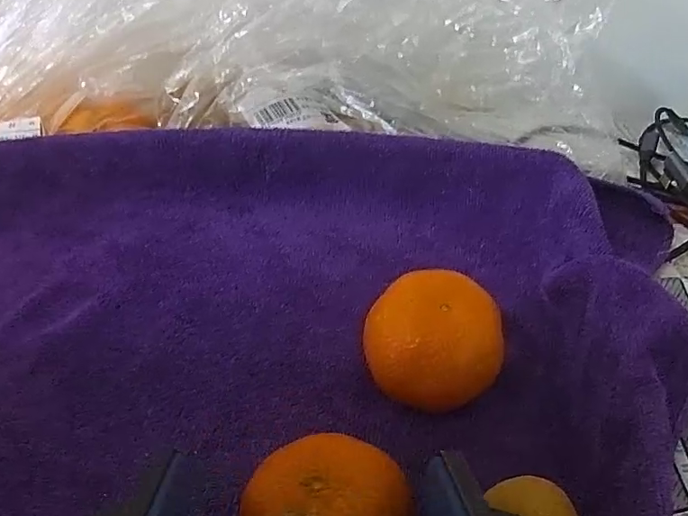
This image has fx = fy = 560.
Out of the purple towel and the large orange at <433, 347>, which one is the farther away?

the purple towel

width of the large orange at <433, 347> in mm? A rough figure will do.

40 mm

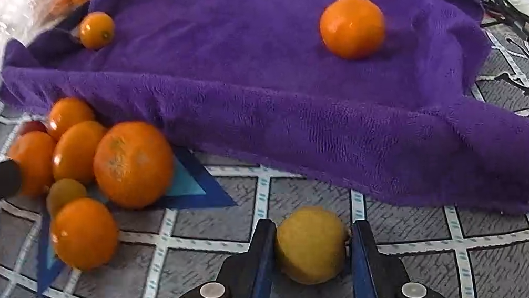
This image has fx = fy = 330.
Out of the yellow fruit at <311, 236> and the small orange at <352, 27>, which one is the farther away?

the small orange

width of the yellow fruit at <311, 236> in mm? A rough figure will do.

23 mm

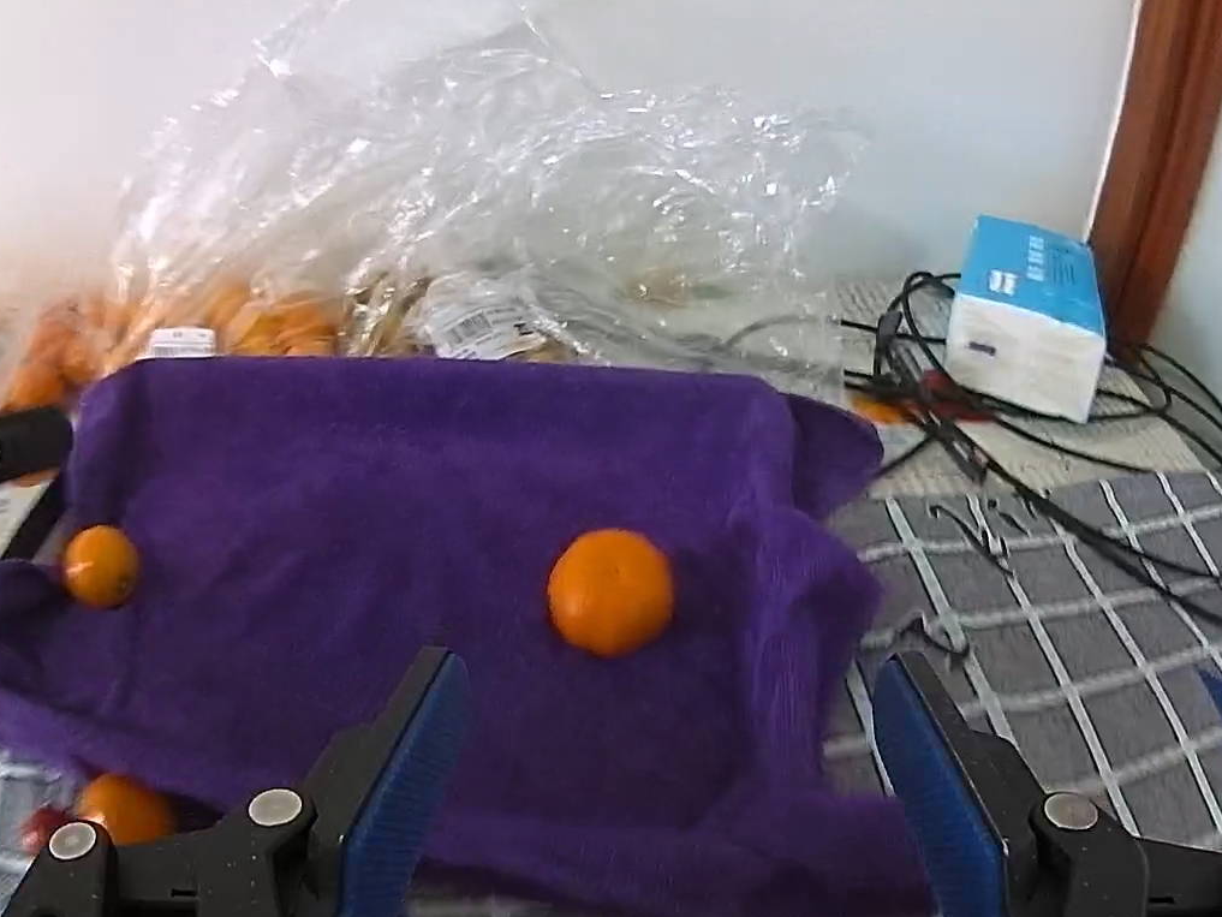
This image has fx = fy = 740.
Out of the purple towel and the small orange at <611, 588>, which one is the farther away?

the purple towel

width of the small orange at <611, 588> in mm? A rough figure will do.

41 mm

